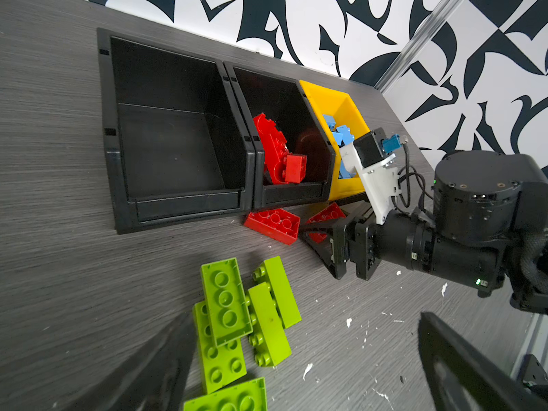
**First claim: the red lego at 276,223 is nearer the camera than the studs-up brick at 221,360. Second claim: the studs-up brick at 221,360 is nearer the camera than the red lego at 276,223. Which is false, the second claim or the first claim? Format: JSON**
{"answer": "the first claim"}

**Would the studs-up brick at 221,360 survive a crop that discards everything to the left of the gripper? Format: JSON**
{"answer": "no"}

